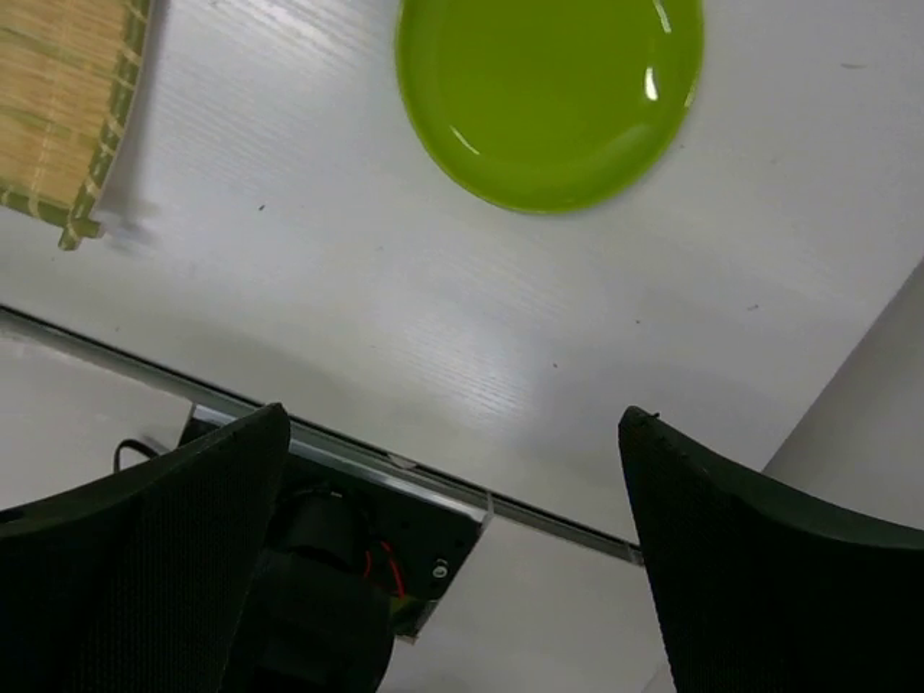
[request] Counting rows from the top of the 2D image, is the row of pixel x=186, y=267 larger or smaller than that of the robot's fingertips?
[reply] smaller
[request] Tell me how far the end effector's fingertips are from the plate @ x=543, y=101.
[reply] about 20.4 centimetres
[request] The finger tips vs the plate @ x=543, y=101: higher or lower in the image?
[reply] lower
